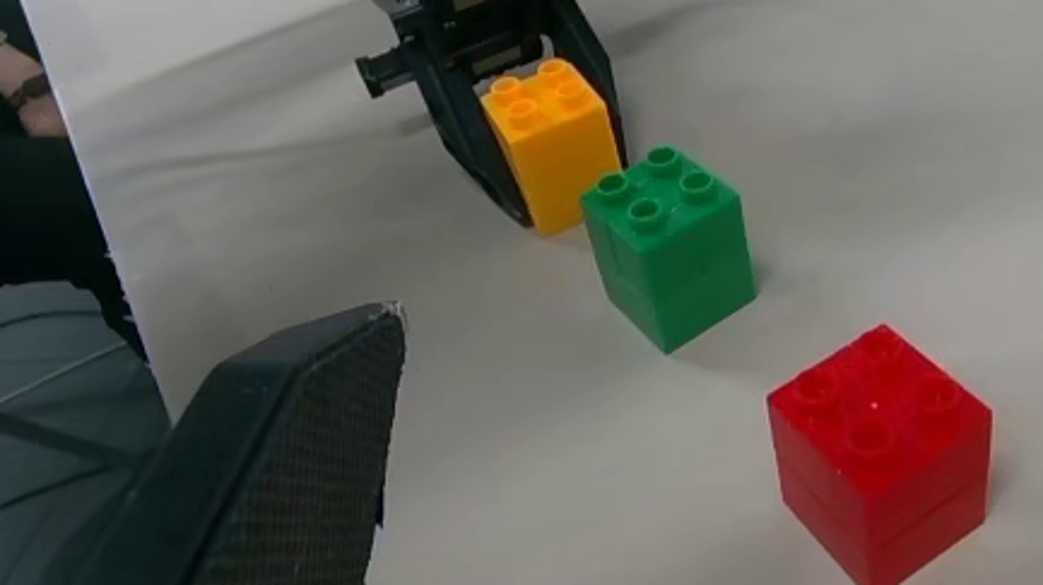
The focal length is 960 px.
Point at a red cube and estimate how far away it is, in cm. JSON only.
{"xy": [880, 456], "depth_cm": 16.8}
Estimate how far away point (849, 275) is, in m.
0.253
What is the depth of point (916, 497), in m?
0.172
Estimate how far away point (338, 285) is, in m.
0.295
